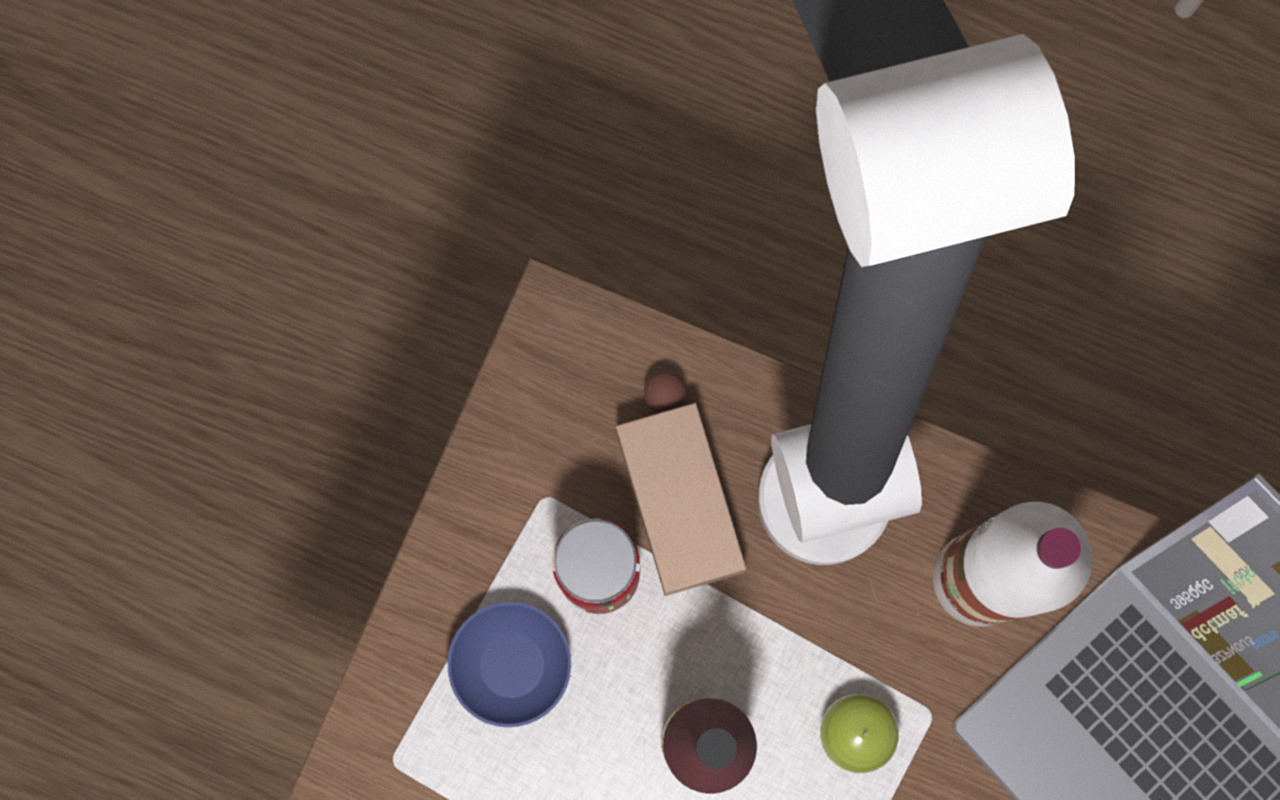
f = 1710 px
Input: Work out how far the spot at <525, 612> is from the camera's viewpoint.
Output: 5.1 ft
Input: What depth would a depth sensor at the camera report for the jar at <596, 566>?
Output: 4.8 ft
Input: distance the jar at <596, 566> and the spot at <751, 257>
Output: 3.5 ft
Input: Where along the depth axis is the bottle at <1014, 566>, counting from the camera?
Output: 4.4 ft
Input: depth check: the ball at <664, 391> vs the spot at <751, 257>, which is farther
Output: The spot at <751, 257>
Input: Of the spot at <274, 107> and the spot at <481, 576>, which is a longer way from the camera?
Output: The spot at <274, 107>
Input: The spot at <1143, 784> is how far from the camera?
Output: 5.1 ft
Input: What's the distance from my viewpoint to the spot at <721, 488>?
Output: 5.1 ft
